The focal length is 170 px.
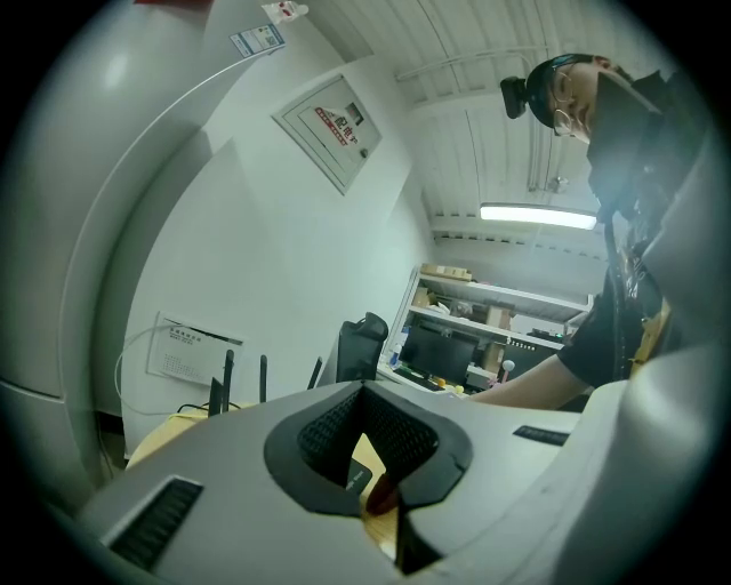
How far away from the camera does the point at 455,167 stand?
59.83 inches

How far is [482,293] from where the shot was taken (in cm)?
173.7

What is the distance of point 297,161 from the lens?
1.892 feet

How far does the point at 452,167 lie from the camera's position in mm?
1534

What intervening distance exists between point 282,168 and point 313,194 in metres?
0.169

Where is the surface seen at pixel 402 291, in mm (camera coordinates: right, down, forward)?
(461, 1, 2033)

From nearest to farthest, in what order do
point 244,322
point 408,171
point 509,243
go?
point 244,322
point 408,171
point 509,243

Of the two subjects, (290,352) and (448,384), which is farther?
(448,384)

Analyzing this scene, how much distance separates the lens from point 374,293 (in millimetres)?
1548

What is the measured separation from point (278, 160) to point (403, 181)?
39.08 inches

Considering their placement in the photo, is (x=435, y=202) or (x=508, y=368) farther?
(x=435, y=202)

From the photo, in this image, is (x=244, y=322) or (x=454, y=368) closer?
(x=244, y=322)

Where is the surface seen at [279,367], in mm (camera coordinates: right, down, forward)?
(-389, 347, 709)

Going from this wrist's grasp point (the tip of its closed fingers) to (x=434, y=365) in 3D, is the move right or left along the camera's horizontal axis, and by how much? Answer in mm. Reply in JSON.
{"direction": "right", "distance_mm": 618}

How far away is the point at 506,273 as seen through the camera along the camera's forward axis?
2.087 meters

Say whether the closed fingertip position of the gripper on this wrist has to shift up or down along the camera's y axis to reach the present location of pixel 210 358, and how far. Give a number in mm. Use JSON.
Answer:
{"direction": "down", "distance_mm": 176}

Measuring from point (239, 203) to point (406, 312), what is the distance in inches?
73.53

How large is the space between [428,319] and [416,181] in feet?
5.818

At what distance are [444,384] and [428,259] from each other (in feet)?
6.026

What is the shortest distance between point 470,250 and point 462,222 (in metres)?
0.534

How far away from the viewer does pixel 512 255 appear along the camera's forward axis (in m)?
2.074

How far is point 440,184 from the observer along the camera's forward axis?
1.829 metres

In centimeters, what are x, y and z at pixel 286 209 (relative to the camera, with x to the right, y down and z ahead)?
(-30.3, -32.0, 60.1)

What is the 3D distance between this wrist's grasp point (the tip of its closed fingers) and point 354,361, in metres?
1.042

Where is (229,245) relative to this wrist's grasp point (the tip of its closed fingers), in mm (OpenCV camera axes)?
(-454, -208, 366)

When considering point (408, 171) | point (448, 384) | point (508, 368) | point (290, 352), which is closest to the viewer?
point (290, 352)

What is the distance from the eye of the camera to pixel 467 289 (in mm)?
1828
